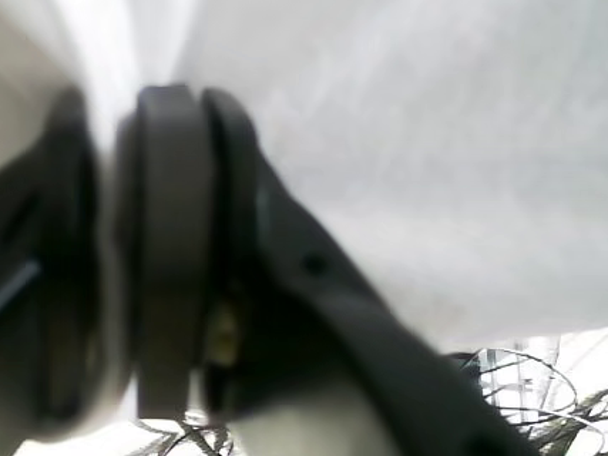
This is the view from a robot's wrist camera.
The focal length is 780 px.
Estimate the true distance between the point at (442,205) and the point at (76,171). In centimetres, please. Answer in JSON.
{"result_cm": 5.9}
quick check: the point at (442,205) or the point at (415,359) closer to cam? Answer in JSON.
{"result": "point at (415,359)"}
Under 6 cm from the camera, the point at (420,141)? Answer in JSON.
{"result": false}
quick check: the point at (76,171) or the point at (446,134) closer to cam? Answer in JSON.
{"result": "point at (76,171)"}
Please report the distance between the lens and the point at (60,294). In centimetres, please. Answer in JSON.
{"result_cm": 9.1}
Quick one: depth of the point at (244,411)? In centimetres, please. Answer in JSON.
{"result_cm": 10.0}
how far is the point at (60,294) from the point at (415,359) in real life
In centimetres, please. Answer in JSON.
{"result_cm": 4.2}
